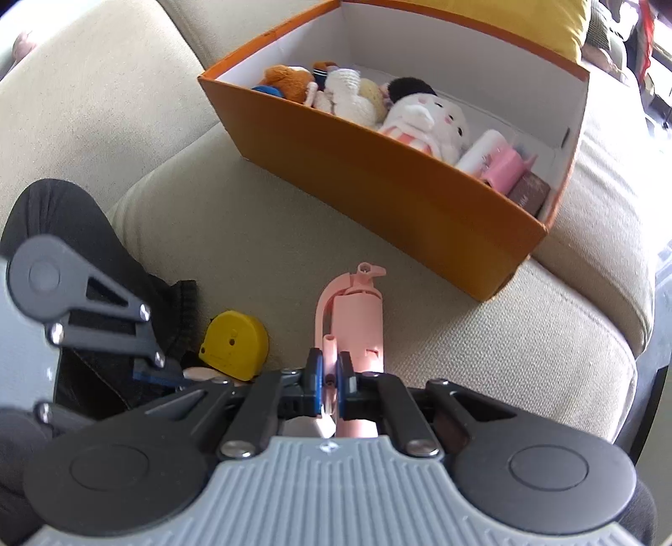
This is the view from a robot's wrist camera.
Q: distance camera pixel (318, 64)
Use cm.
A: 26.6
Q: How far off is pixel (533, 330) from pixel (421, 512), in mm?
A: 225
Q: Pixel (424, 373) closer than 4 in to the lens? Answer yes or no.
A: No
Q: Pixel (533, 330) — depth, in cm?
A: 21.2
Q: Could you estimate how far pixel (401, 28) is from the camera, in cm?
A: 25.3
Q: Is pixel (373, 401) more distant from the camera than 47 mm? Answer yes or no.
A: Yes
